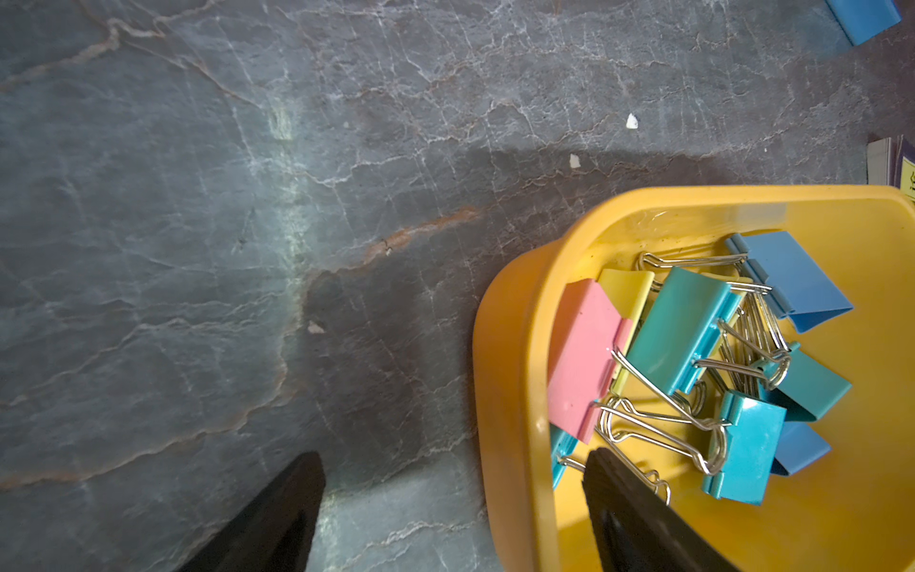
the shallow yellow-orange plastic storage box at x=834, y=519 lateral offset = 198 mm right.
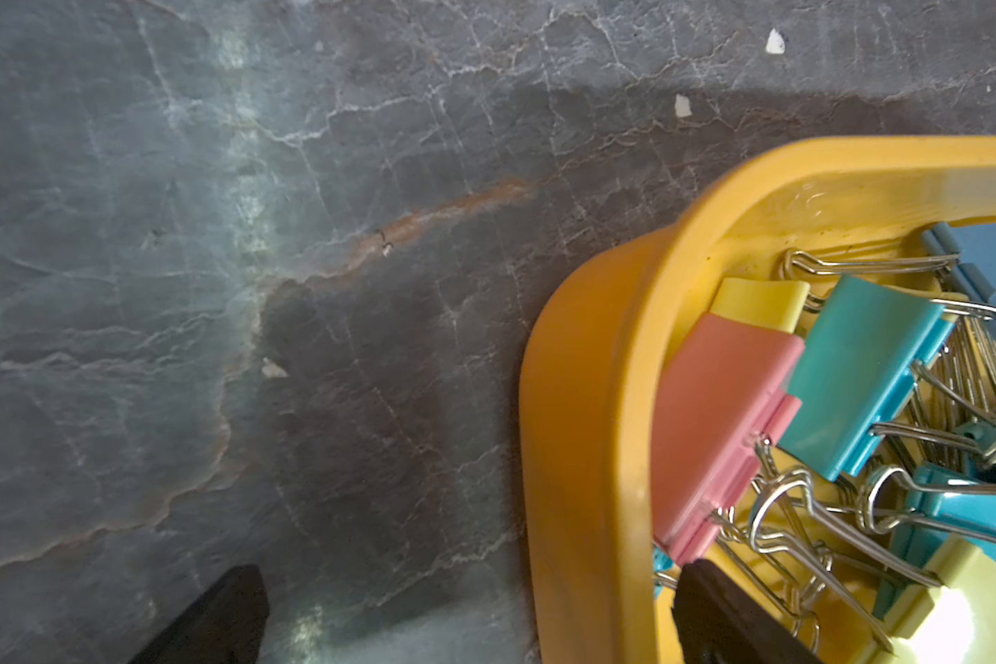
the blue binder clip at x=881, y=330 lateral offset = 112 mm right.
